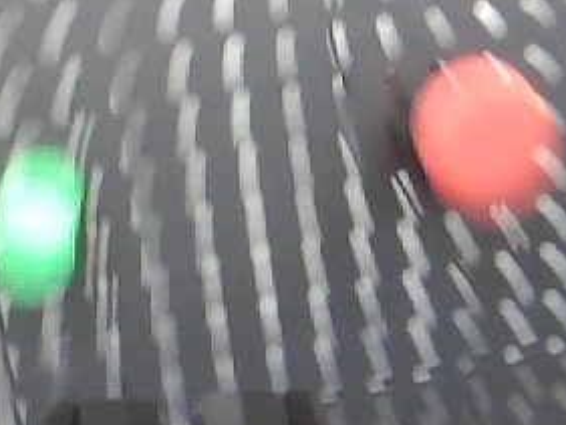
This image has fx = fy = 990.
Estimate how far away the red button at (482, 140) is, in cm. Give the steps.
Actual size ≈ 3.7 cm
Edges: (433, 190), (534, 89)
Apparent size = √((534 - 433)² + (190 - 89)²) = 143 px
Depth = focal length · actual size / apparent size = 990 · 3.7 / 143 = 25.6 cm
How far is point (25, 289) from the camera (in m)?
0.27
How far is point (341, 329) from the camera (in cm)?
28.1
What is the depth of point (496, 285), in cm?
28.9
